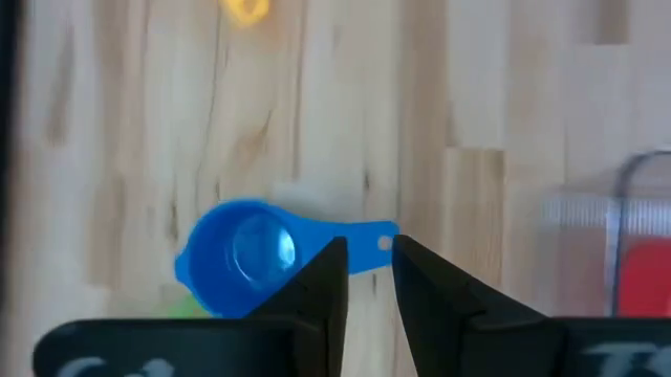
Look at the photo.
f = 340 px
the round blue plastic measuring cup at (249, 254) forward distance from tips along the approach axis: 12.6 cm
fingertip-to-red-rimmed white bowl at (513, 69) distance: no red-rimmed white bowl in view
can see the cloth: false
